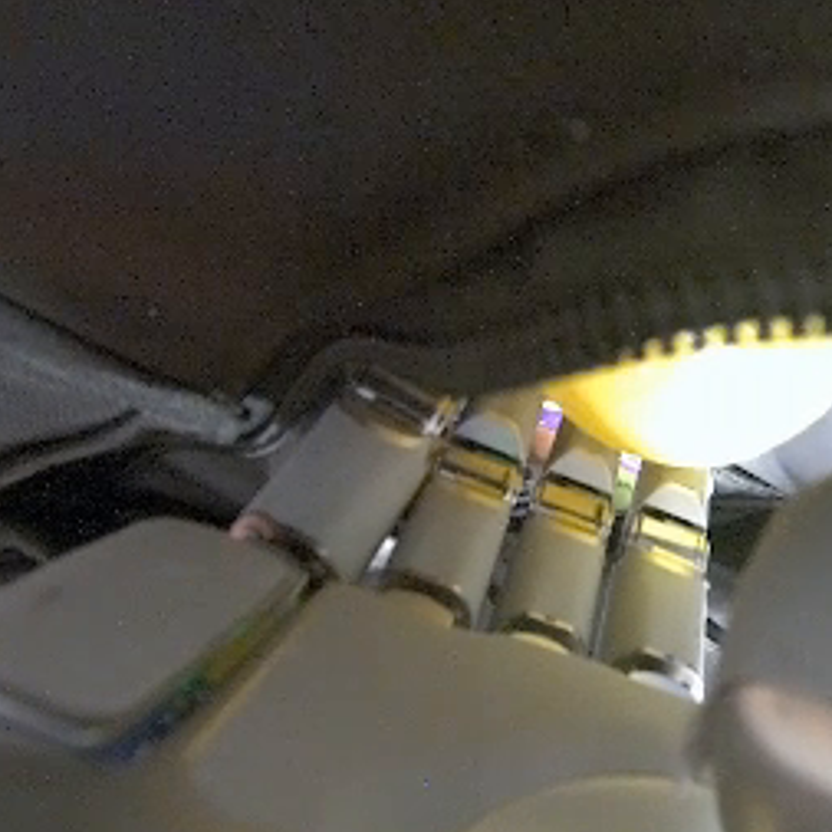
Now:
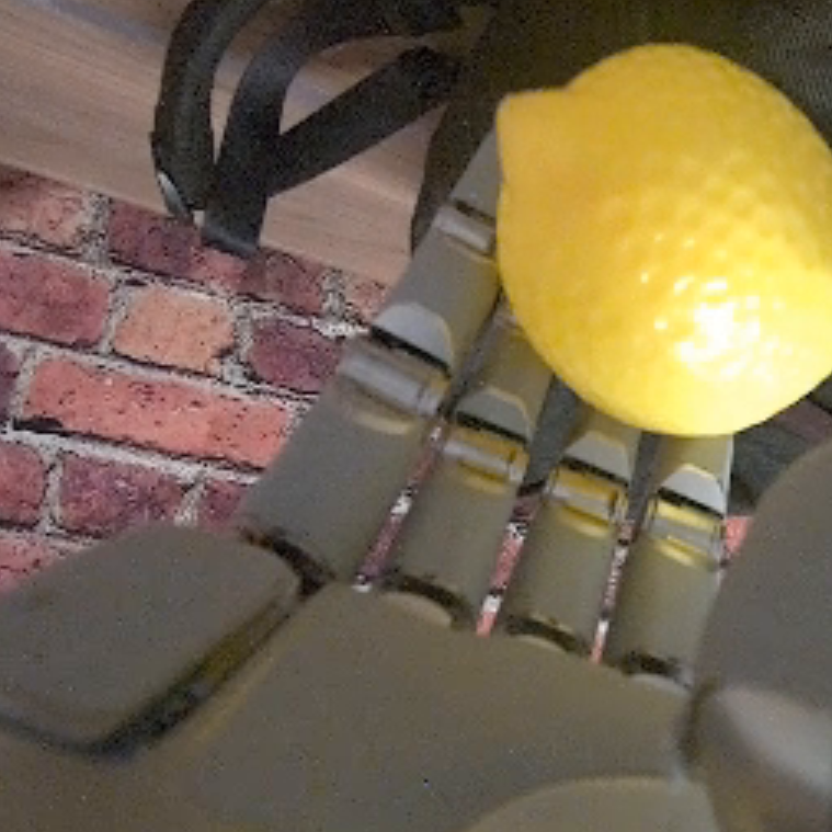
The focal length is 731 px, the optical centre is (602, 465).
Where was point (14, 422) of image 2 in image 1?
out of view
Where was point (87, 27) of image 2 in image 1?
out of view
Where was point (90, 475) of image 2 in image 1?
out of view
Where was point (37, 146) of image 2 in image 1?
out of view
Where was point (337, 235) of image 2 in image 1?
out of view
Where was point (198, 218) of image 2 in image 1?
out of view
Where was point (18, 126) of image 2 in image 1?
out of view
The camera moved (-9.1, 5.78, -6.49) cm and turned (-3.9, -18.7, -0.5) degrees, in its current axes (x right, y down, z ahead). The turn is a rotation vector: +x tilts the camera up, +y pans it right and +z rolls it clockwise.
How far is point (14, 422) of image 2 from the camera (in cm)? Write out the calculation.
In image 1: out of view, so can't triangulate
Estimated depth ≈ 57.6 cm
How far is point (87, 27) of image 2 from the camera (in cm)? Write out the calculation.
In image 1: out of view, so can't triangulate
Estimated depth ≈ 38.5 cm
